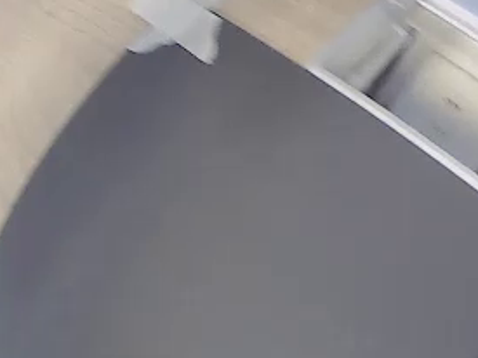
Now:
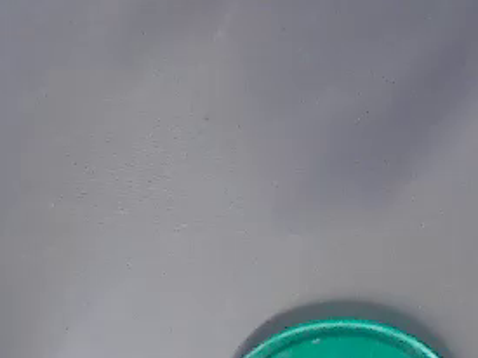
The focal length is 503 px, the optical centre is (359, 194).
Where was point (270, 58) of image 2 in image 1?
out of view
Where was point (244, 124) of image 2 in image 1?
out of view
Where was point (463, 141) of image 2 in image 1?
out of view
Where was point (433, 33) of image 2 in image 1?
out of view
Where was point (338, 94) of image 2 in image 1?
out of view
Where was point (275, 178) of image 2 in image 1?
out of view
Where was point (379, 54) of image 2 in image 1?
out of view
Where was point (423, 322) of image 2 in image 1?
out of view
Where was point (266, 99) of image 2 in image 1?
out of view
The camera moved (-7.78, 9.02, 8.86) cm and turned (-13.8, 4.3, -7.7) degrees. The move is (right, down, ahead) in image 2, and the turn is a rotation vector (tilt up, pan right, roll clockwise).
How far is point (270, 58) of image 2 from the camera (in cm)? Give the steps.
In image 1: out of view, so can't triangulate
Depth ≈ 15.3 cm
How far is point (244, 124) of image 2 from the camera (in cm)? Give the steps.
In image 1: out of view, so can't triangulate
Depth ≈ 15.1 cm
